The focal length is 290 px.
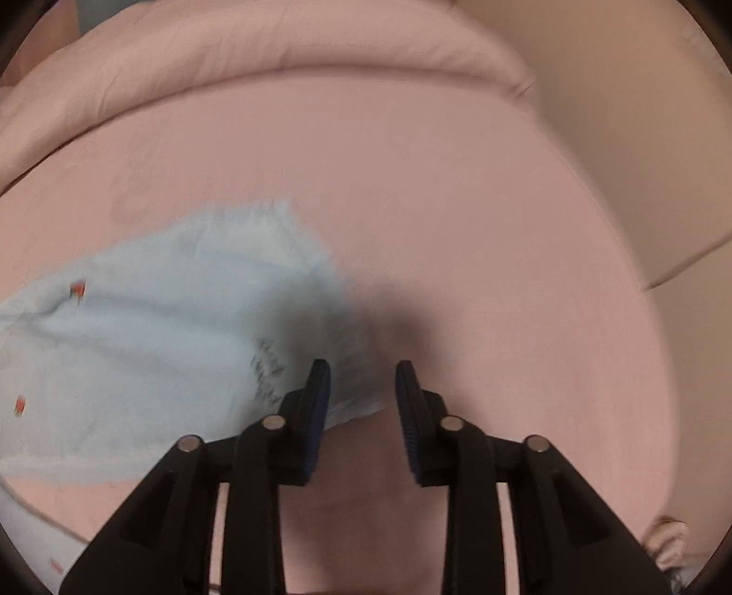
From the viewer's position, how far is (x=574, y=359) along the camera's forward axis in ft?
0.529

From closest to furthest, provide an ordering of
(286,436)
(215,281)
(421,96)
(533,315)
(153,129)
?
(286,436) < (215,281) < (533,315) < (153,129) < (421,96)

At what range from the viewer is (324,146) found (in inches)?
8.29

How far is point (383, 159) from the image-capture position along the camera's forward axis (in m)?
0.210

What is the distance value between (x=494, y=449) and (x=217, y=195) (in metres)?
0.218

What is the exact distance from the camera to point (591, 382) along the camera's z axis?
0.156m

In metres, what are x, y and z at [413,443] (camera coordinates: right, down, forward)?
(0.014, 0.042, 0.075)

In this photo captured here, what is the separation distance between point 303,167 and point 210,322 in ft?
0.434

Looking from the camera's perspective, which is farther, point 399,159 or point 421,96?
point 421,96

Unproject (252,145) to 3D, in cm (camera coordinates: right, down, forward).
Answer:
(-9.5, -12.8, 20.5)

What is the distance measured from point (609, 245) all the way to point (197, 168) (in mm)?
397

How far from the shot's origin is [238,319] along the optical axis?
0.136m

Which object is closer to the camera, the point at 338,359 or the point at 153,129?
the point at 338,359

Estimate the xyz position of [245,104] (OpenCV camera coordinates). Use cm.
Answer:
(-12.4, -19.9, 23.0)

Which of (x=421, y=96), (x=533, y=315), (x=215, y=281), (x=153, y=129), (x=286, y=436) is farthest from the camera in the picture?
(x=421, y=96)

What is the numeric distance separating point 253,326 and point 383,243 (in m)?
0.091

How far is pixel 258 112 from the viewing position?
22.5 centimetres

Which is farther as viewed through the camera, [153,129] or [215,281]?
[153,129]

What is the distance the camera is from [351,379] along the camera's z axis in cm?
13.7

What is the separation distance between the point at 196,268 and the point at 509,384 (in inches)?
7.49

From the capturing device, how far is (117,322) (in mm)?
123

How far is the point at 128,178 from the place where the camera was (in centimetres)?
18.1

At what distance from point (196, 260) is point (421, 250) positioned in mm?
136
